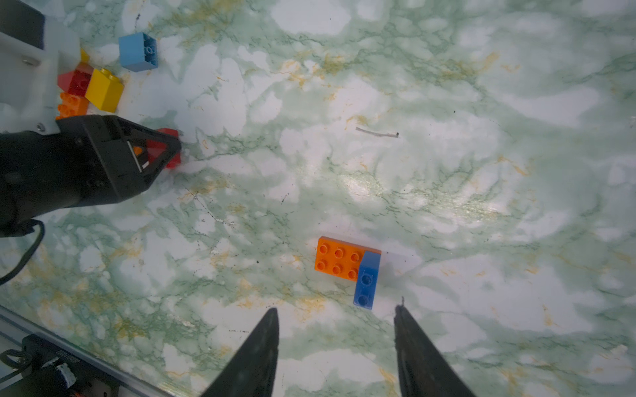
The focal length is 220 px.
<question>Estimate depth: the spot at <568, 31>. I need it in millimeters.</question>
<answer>179</answer>
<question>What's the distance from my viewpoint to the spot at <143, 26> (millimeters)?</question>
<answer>271</answer>
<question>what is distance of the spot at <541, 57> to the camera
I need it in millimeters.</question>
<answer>183</answer>
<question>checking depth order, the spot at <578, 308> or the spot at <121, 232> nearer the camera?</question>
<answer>spot at <578, 308></answer>
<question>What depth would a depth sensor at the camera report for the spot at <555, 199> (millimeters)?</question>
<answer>186</answer>
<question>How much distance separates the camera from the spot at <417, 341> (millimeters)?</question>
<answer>77</answer>
